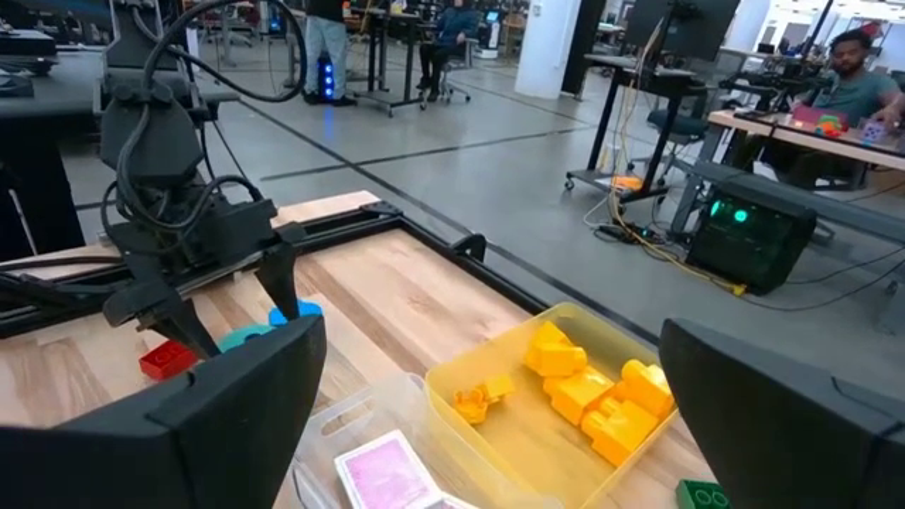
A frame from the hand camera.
Which way should you move, and how far in each direction, so you point directly at the pink-backed card @ (388, 481)? Answer: Left: 6.6cm, down: 26.0cm
Relative to the gripper, how far over to the left or right is the yellow tray @ (535, 447)? Answer: Right: 7.5cm
In image space from the wrist cam, does the gripper go up or down toward the yellow tray @ (535, 447)? Answer: Down
Report the distance the yellow tray @ (535, 447) lies ahead of the fingertips along the gripper's heading. Answer: 28.5cm
